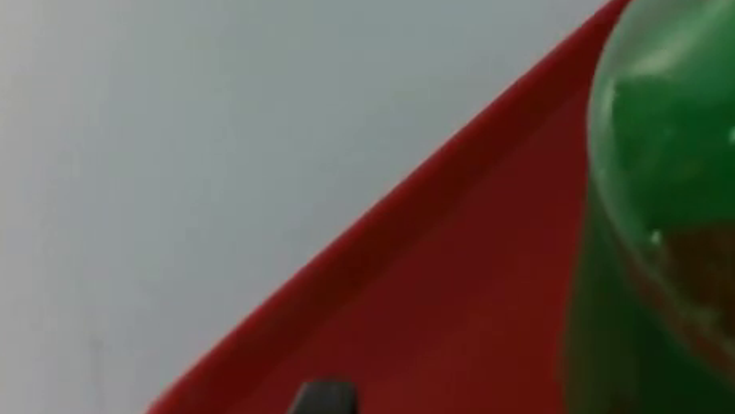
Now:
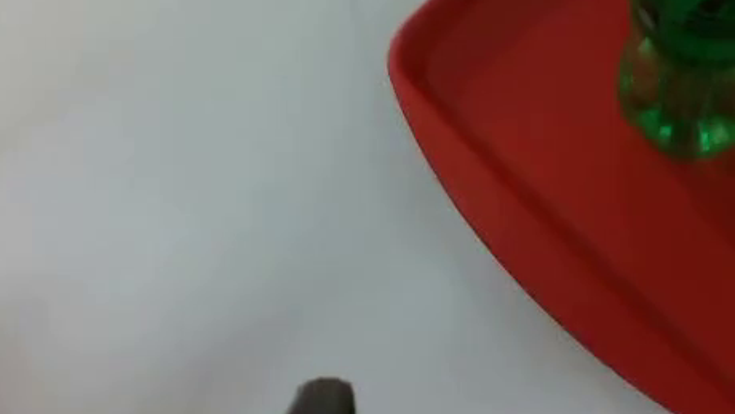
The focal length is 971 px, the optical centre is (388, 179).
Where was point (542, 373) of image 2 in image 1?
out of view
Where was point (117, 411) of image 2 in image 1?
out of view
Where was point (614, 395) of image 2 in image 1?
out of view
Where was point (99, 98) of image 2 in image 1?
out of view
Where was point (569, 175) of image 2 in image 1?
out of view
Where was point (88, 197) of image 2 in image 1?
out of view
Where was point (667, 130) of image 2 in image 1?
out of view
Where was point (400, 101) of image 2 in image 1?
out of view
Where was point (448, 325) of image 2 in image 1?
out of view
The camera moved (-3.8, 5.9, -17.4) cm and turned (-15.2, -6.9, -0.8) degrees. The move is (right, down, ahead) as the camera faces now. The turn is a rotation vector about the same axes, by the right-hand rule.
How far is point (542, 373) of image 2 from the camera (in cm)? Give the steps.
Same point in image 1: out of view, so can't triangulate
Depth by eye ≈ 39.0 cm
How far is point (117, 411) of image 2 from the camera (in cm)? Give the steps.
Same point in image 1: out of view, so can't triangulate
Depth by eye ≈ 41.8 cm
